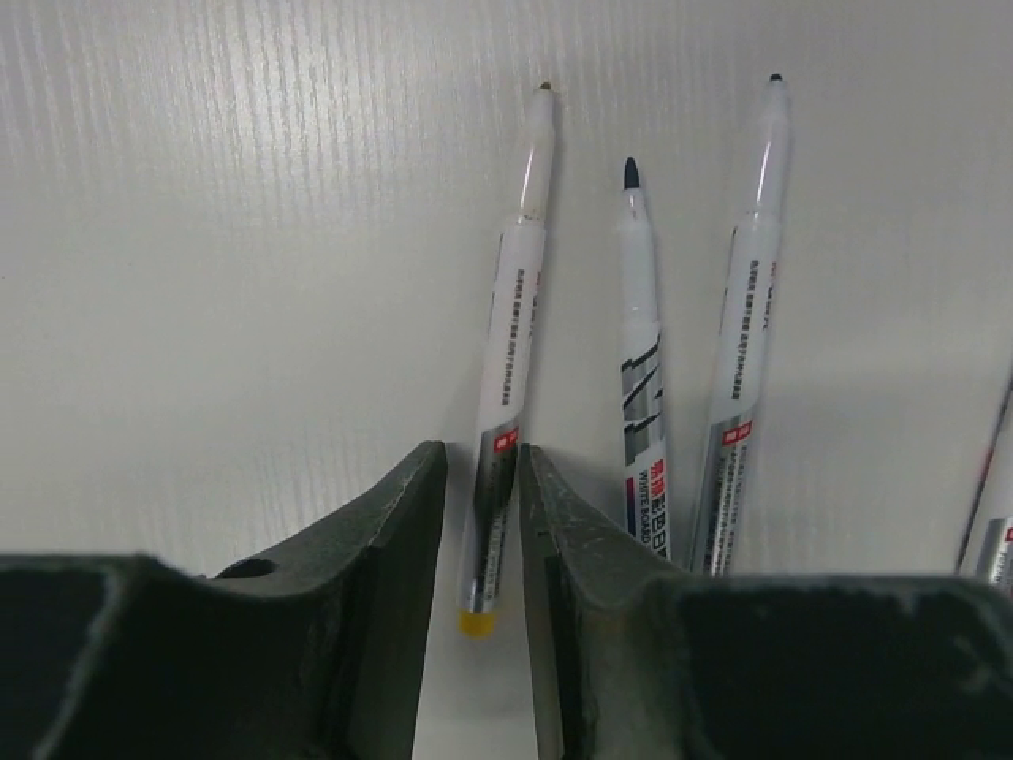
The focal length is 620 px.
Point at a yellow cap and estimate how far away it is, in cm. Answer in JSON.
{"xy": [477, 624], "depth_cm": 15.4}
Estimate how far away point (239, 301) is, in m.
0.148
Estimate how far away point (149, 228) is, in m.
0.146
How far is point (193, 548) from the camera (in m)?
0.160
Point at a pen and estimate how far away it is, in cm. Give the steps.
Pixel: (523, 241)
Edge pixels: (470, 636), (542, 85)
Span in the image = √((542 - 470)² + (636 - 85)²) = 556 px
Physical span ≈ 13.1 cm
Distance from the camera = focal length · physical span / span in the image = 620 · 13.1 / 556 = 14.6 cm
